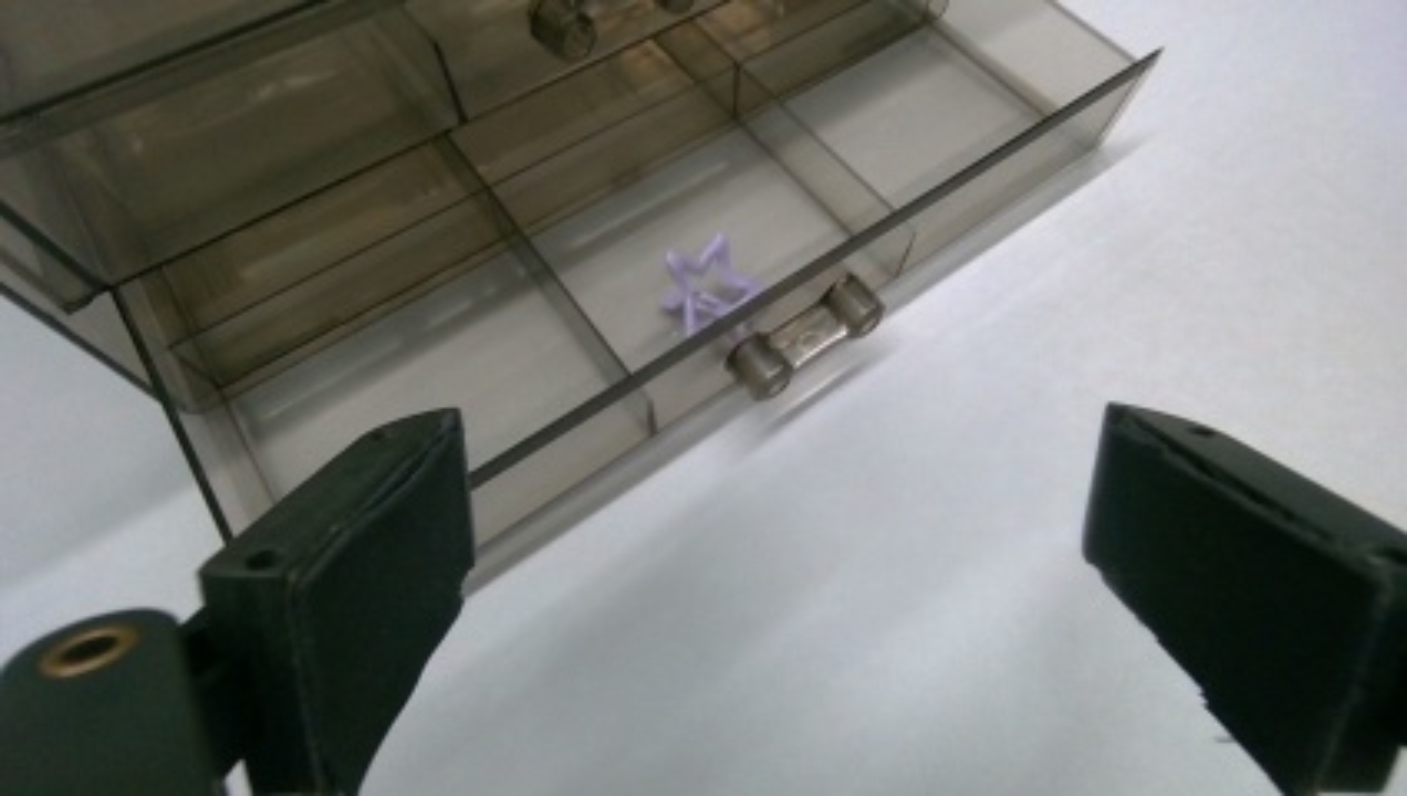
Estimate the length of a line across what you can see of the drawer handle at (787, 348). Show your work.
True span ≈ 3.4 cm
Edge pixels: (741, 380), (870, 292)
Span in the image = √((870 − 741)² + (380 − 292)²) = 156 px
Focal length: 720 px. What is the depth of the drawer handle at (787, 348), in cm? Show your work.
Distance from the camera = focal length × true span / span in the image = 720 × 3.4 / 156 = 15.7 cm
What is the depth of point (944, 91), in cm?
20.9
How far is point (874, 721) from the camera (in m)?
0.132
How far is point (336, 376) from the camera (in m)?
0.164
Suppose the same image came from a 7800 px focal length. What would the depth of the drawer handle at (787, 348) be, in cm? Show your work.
Distance from the camera = focal length × true span / span in the image = 7800 × 3.4 / 156 = 170.0 cm
